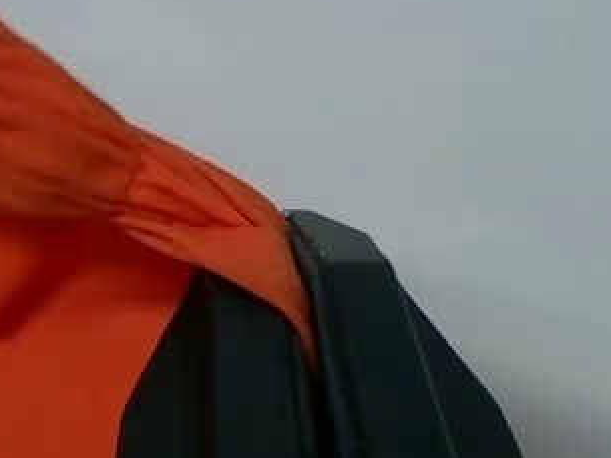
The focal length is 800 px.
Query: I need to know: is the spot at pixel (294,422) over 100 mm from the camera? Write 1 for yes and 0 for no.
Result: 0
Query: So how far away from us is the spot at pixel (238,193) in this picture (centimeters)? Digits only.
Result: 7.9
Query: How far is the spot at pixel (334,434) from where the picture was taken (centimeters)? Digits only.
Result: 6.3
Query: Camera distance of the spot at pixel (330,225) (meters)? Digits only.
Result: 0.081
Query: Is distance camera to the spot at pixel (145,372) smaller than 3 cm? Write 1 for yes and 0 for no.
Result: 0
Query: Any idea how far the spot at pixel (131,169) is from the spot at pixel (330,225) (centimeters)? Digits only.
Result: 2.1
